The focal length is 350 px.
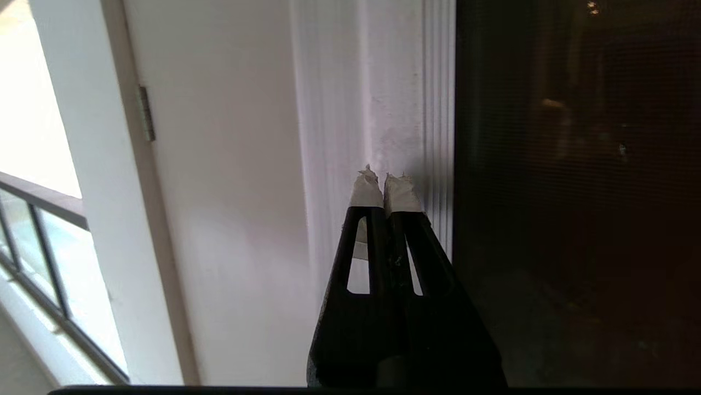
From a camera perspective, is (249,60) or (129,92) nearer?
(249,60)

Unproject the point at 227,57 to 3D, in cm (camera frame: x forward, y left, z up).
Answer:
(51.7, 18.2, 20.5)

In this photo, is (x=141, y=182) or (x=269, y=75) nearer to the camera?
(x=269, y=75)

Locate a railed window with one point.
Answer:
(33, 219)

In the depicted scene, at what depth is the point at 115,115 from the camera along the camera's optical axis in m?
0.720

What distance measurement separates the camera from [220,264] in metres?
0.656

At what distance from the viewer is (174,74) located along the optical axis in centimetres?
61.2

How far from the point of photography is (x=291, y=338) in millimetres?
578

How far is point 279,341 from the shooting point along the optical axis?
23.64 inches

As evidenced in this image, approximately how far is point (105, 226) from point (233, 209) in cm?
55.3

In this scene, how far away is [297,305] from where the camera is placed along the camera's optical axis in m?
0.547

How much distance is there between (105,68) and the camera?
710 millimetres

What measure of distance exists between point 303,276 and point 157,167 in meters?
0.418

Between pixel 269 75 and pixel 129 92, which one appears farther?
pixel 129 92

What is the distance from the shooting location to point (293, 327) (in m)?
0.566

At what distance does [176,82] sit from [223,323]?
0.460 m

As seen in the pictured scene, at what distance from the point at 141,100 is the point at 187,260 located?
329mm

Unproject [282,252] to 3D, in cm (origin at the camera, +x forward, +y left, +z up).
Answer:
(54.0, 10.6, -8.0)

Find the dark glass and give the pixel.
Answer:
(575,164)
